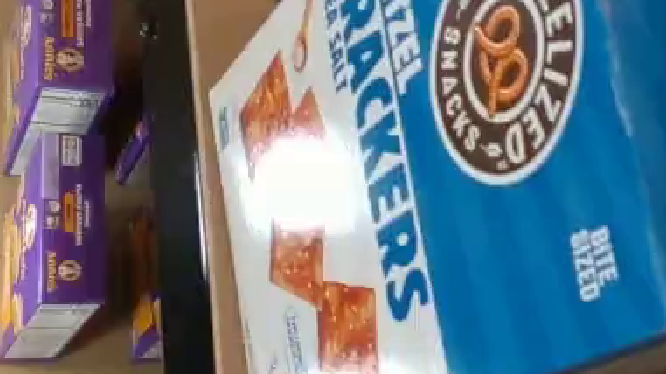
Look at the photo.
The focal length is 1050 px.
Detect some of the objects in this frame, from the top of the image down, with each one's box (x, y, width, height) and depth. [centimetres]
1. purple snack box: [115, 115, 35, 70]; 99.6 cm
2. purple snack box: [0, 135, 107, 225]; 79.8 cm

